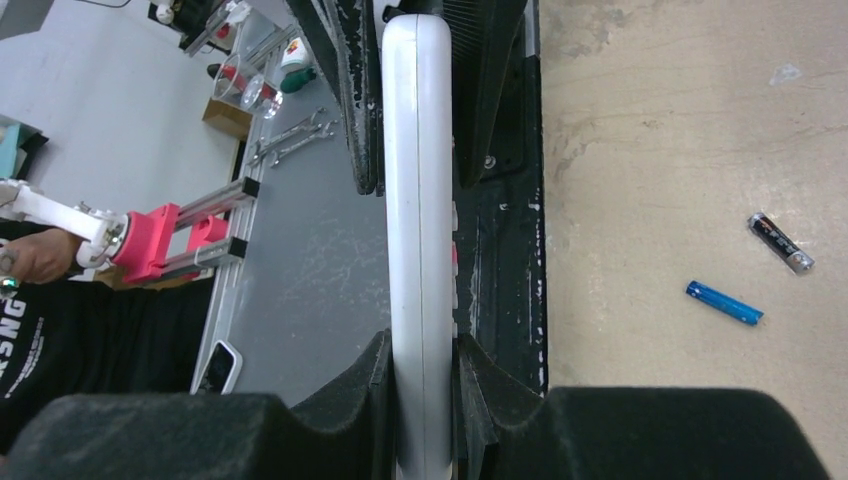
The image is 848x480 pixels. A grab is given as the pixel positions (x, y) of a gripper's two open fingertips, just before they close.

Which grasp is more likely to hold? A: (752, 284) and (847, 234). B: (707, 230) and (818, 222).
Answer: A

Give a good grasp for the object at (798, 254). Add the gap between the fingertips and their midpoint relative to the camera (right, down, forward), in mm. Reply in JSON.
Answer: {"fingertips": [[753, 258], [804, 226]], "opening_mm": 33, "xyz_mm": [217, -2, 269]}

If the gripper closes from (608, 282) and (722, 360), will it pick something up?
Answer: No

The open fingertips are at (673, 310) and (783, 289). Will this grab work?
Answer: No

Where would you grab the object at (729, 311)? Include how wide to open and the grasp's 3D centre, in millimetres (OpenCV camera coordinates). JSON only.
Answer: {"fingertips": [[660, 268], [799, 344]], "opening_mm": 88, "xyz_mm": [188, 37, 278]}

